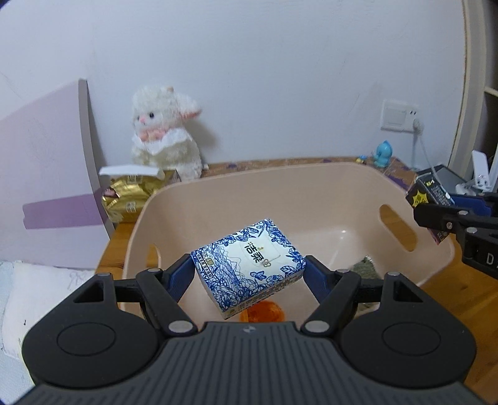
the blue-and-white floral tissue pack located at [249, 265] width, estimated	61 millimeters
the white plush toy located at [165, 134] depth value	425 millimeters
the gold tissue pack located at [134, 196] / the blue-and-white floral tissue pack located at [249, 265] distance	327 millimeters
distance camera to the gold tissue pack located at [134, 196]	385 millimeters
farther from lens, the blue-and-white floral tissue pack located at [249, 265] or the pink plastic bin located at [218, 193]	the pink plastic bin
